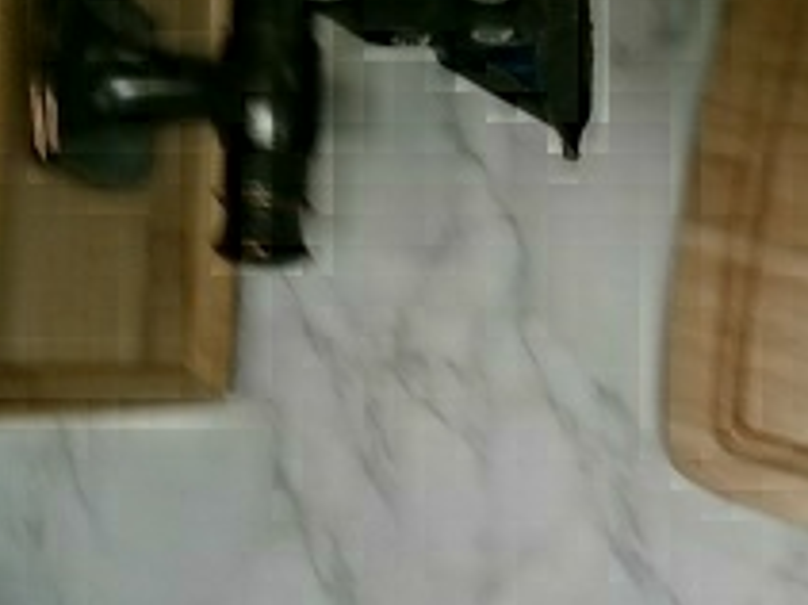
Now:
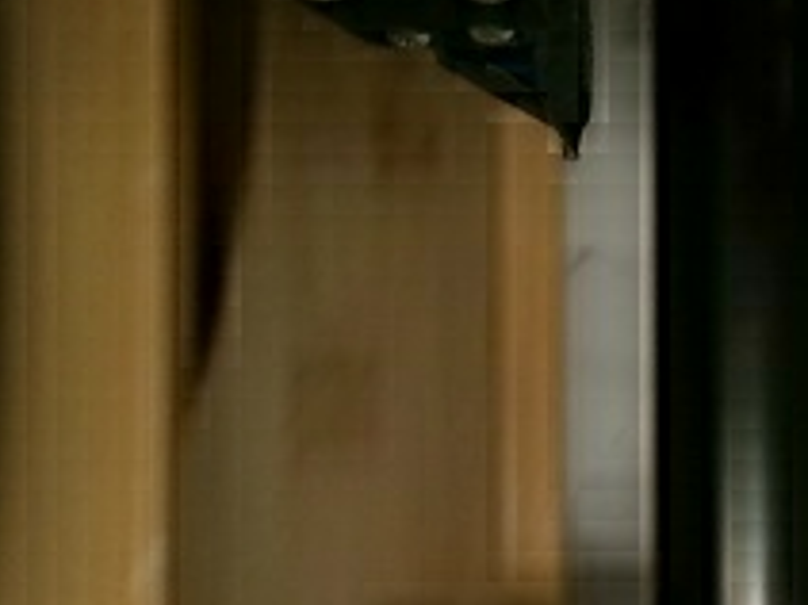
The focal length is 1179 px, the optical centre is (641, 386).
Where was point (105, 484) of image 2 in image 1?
out of view
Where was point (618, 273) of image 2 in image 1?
out of view
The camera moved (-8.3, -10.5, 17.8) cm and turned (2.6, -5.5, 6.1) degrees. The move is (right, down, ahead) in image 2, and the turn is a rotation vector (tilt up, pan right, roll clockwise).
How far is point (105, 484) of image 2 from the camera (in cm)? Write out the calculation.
Same point in image 1: out of view, so can't triangulate
Depth ~ 10.1 cm
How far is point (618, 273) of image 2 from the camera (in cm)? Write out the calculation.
Same point in image 1: out of view, so can't triangulate
Depth ~ 22.4 cm
